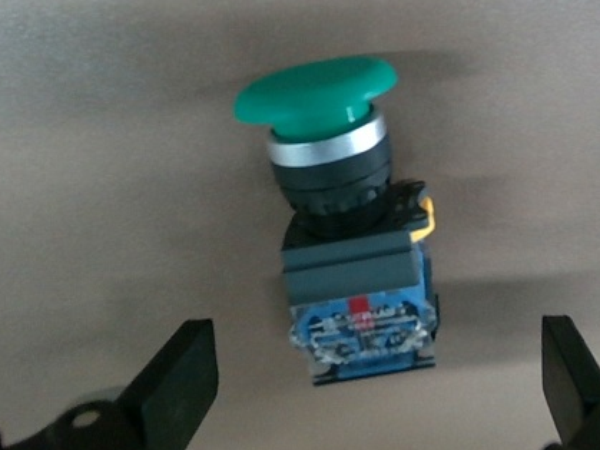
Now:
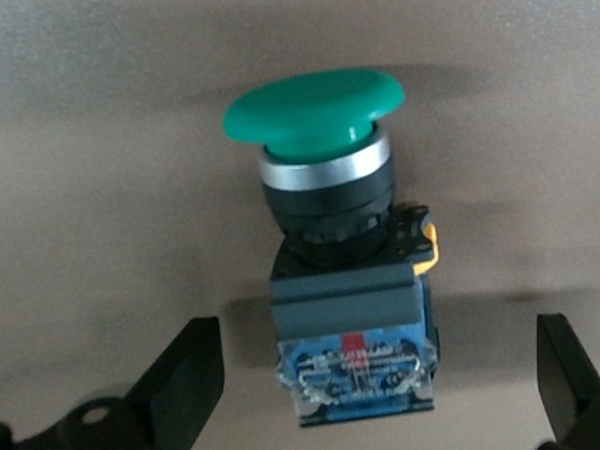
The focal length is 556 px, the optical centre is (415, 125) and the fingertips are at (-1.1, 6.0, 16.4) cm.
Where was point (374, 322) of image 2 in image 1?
[377, 286]
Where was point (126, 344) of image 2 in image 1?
[153, 319]
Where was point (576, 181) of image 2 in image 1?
[562, 154]
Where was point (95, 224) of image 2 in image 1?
[121, 208]
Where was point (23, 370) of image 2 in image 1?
[62, 345]
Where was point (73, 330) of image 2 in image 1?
[106, 306]
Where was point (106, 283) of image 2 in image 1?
[134, 262]
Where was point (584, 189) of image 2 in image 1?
[571, 162]
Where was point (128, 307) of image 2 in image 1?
[154, 284]
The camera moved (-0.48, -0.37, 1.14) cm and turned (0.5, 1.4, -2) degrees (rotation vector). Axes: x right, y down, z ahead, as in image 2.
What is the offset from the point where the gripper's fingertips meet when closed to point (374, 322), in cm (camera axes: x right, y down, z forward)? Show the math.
In image 1: (377, 286)
Lens distortion: small
With the camera's turn undone = (377, 286) rotated by (-0.5, -1.4, 2) degrees = (358, 290)
Shift in y = 290 − 322 = -32 px
Pixels from centre = 290 − 125 = 165 px
Depth = (focal length × move down − pixels from centre × move ahead) / shift = (556 × (-0.37) − 165 × 1.14) / (-32) = (-205.72 − 188.1) / (-32) = -393.82 / (-32) = 12.3 cm
Right of the camera = (x − centre x) × depth / focal length = (374 − 415) × 12.3 / 556 = -0.9 cm
Down from the camera = (y − centre y) × depth / focal length = (322 − 125) × 12.3 / 556 = 4.4 cm
From the fingertips = (right, down, depth) − fingertips = (-0.9, 4.4, 12.3) − (-1.1, 6.0, 16.4) = (0.2, -1.6, -4.1) cm
Is that point where the fingertips would close? no
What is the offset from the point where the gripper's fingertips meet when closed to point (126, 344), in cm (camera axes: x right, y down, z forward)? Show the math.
In image 1: (153, 319)
Lens distortion: small
With the camera's turn undone = (153, 319) rotated by (-0.5, -1.4, 2) degrees = (129, 317)
Shift in y = 317 − 344 = -27 px
Pixels from centre = 317 − 125 = 192 px
Depth = (focal length × move down − pixels from centre × move ahead) / shift = (556 × (-0.37) − 192 × 1.14) / (-27) = (-205.72 − 218.88) / (-27) = -424.6 / (-27) = 15.7 cm
Right of the camera ≈ -8.3 cm
Down from the camera ≈ 6.3 cm
From the fingertips = (right, down, depth) − fingertips = (-8.3, 6.3, 15.7) − (-1.1, 6.0, 16.4) = (-7.2, 0.3, -0.7) cm
Is that point where the fingertips would close? no
